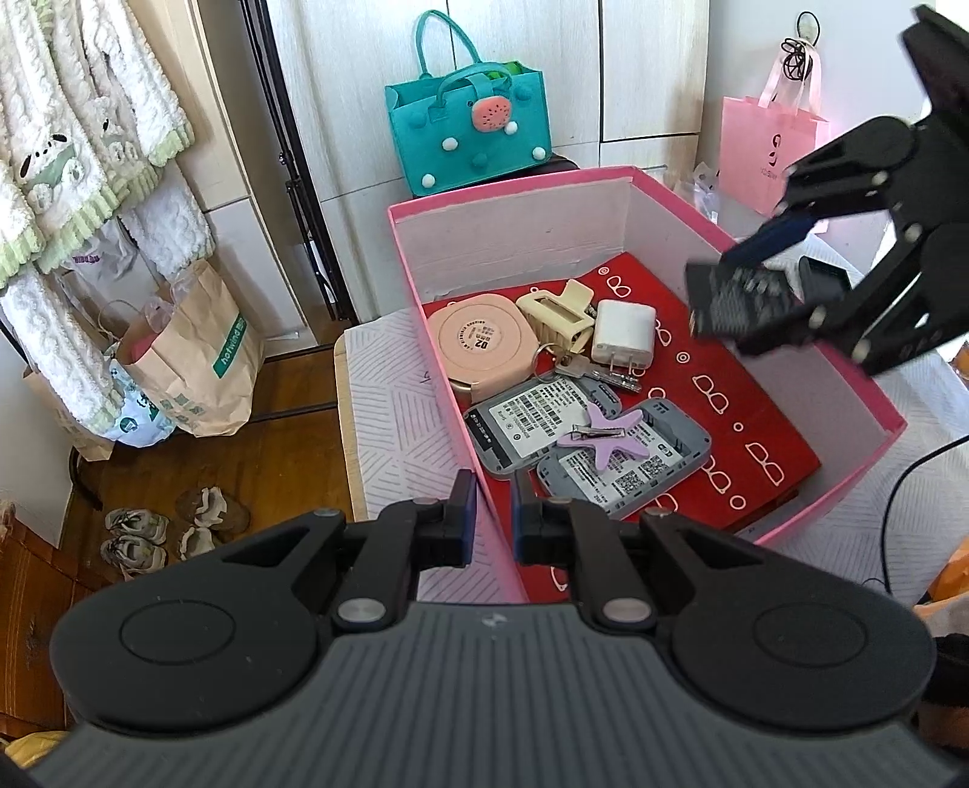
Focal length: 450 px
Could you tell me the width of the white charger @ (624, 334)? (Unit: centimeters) 4.4 cm, roughly.
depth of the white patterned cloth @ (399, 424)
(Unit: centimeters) 29.9 cm or so.
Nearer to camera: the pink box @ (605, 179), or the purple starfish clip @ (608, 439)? Closer: the purple starfish clip
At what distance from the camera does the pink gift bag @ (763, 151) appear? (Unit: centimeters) It's 81.1 cm away.
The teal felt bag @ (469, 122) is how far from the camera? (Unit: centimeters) It's 73.3 cm away.
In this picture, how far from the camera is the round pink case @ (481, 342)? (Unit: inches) Somewhere near 12.2 in.
